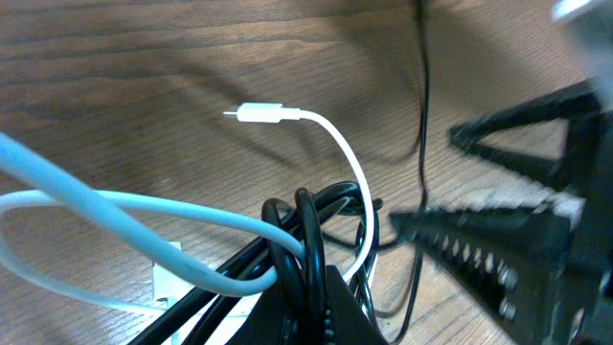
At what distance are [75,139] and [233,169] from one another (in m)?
0.09

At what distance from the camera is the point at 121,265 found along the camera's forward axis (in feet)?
0.59

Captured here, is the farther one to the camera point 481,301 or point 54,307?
point 54,307

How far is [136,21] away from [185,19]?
30mm

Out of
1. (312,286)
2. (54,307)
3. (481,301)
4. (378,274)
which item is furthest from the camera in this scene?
(378,274)

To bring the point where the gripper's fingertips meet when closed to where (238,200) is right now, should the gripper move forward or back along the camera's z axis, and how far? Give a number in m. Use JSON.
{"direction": "forward", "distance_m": 0.115}

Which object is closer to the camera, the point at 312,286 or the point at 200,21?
the point at 312,286

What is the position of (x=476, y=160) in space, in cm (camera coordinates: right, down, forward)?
(16.6, -1.2, 30.6)

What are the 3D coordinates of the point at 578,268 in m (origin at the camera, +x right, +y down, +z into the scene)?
(0.080, 0.029, 0.092)

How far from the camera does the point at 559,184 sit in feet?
0.55

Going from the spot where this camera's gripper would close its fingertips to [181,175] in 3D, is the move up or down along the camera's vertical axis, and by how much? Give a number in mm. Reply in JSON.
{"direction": "up", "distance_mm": 32}

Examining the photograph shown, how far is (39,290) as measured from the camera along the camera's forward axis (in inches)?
6.46

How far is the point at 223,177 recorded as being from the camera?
208 mm

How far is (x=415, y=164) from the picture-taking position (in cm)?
27.5

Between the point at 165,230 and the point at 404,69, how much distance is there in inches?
9.26

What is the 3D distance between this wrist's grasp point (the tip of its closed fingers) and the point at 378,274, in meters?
0.17

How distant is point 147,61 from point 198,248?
4.84 inches

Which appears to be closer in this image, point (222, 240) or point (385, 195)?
point (222, 240)

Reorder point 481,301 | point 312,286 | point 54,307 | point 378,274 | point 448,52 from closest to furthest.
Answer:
1. point 312,286
2. point 481,301
3. point 54,307
4. point 378,274
5. point 448,52

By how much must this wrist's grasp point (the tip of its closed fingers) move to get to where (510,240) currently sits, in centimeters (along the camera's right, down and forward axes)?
(6.9, -1.1, 0.8)

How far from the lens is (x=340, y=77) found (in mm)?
252

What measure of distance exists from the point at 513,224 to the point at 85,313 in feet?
0.70

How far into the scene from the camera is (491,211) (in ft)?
0.39

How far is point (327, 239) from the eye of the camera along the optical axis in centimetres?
23.3

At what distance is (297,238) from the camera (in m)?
0.09

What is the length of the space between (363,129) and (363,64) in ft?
0.18

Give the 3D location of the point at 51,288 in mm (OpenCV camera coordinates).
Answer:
(-139, 63, 166)
